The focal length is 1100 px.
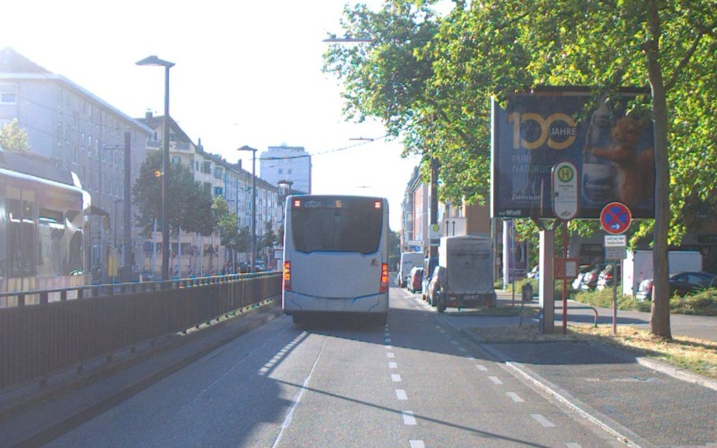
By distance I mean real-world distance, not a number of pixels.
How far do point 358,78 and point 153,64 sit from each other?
37.4m

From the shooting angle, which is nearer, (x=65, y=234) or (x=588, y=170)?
(x=65, y=234)

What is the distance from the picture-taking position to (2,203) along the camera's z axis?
697 inches

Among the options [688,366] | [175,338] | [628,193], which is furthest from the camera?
[628,193]

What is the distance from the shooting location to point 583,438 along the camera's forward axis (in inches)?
392

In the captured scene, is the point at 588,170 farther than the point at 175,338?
Yes

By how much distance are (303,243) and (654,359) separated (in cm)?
1059

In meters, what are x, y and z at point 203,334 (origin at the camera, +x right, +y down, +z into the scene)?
(-2.92, 1.99, 20.67)

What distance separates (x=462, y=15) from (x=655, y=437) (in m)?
13.5

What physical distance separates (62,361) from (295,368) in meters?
5.19

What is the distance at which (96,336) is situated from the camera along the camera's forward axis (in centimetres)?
1304

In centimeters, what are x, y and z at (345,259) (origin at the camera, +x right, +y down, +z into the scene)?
(-29, 78, 2545)

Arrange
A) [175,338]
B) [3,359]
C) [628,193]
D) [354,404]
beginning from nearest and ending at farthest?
[3,359], [354,404], [175,338], [628,193]

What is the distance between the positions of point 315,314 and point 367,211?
2624mm

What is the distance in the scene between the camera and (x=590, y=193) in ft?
81.3

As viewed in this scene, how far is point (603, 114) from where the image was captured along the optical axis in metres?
24.8

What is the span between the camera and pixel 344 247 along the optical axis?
83.6ft

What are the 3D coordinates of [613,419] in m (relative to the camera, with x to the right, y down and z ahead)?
(2.59, 1.90, 11.10)

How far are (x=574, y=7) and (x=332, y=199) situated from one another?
30.0 feet

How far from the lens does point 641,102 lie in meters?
24.8

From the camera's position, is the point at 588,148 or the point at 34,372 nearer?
the point at 34,372

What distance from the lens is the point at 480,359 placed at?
61.0 feet

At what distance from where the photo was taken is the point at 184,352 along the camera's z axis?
17.2 metres
